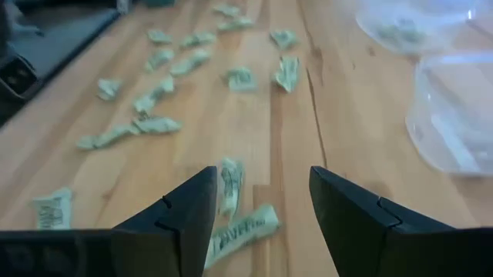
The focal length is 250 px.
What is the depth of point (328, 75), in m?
0.29
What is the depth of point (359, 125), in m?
0.23
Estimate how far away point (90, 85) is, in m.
0.34
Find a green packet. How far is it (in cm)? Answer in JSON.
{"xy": [257, 225], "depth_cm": 17.3}
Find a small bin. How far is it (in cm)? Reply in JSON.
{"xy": [449, 119], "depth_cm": 21.8}
